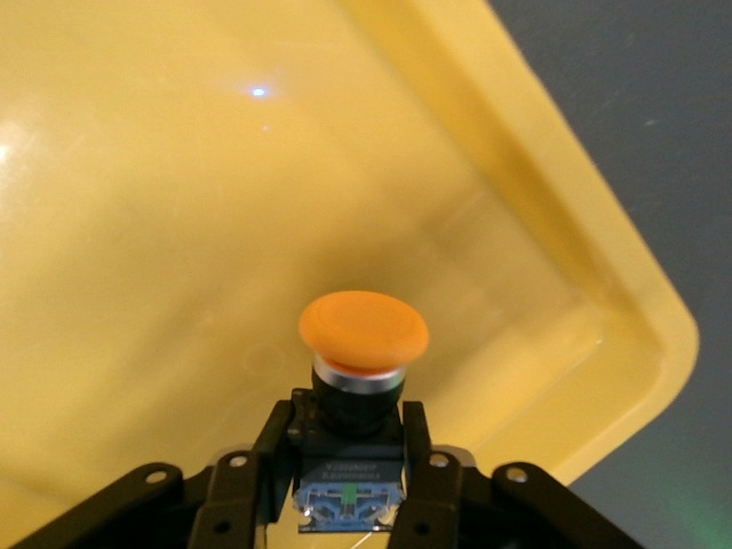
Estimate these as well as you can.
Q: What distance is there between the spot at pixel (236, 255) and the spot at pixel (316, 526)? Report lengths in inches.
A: 3.8 inches.
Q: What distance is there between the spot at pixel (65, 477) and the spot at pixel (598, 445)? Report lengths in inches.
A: 9.0 inches.
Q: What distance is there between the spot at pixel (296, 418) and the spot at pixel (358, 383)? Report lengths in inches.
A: 1.3 inches.
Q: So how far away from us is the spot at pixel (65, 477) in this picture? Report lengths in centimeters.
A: 18.2 centimeters.
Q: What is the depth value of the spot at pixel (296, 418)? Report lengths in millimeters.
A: 148 millimeters.
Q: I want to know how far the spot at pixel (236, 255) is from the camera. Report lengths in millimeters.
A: 157 millimeters.
